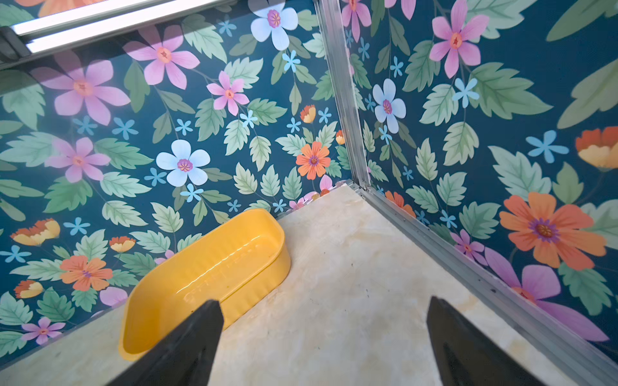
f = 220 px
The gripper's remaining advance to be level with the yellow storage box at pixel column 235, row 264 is 10.2 in.
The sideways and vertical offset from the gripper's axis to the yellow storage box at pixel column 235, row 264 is 6.5 in to the left and 9.1 in down.
